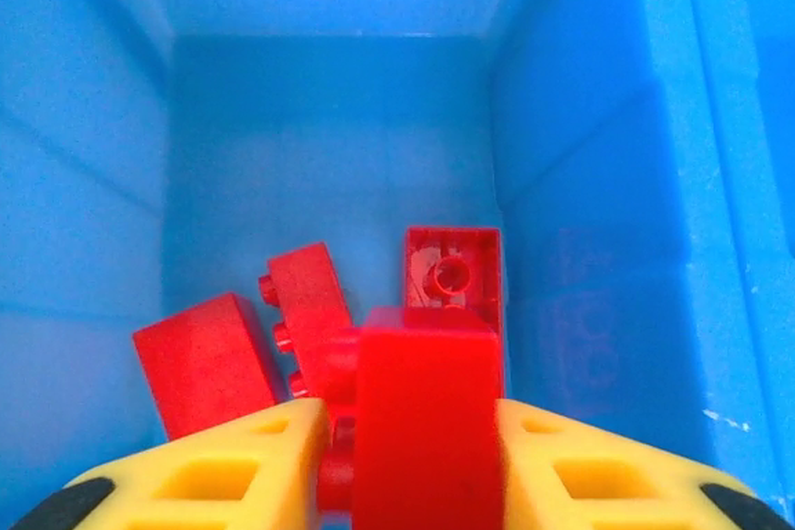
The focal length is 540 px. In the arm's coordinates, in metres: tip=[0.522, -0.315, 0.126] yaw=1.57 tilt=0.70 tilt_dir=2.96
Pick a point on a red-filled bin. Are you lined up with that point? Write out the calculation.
Red-filled bin: pixel (570, 167)
Spot straight below the gripper: (404, 424)
Offset right in the image: about 0.051 m
Offset up in the image: about 0.060 m
Image right, in the arm's axes = (cos(yaw), sin(yaw)) = (cos(1.57), sin(1.57)) = (0.001, 1.000)
Image up, in the arm's axes = (-sin(yaw), cos(yaw)) = (-1.000, 0.001)
Move = offset right * image right + offset up * image up = 0.051 * (0.001, 1.000) + 0.060 * (-1.000, 0.001) = (-0.060, 0.051) m
Goal = tip + move = (0.522, -0.315) + (-0.060, 0.051) = (0.462, -0.264) m
Length of the move = sqrt((-0.060)^2 + 0.051^2) = 0.079 m
Lined up (within 0.02 m)? 0.079 >= 0.02, so no
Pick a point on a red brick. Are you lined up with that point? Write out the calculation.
Red brick: pixel (425, 373)
Spot straight below the gripper: (404, 424)
Offset right in the image: about 0.000 m
Offset up in the image: about 0.009 m
Image right, in the arm's axes = (cos(yaw), sin(yaw)) = (cos(1.57), sin(1.57)) = (0.001, 1.000)
Image up, in the arm's axes = (-sin(yaw), cos(yaw)) = (-1.000, 0.001)
Move = offset right * image right + offset up * image up = 0.000 * (0.001, 1.000) + 0.009 * (-1.000, 0.001) = (-0.009, 0.000) m
Goal = tip + move = (0.522, -0.315) + (-0.009, 0.000) = (0.513, -0.315) m
Length of the move = sqrt((-0.009)^2 + 0.000^2) = 0.009 m
Lined up (within 0.02 m)? 0.009 < 0.02, so yes
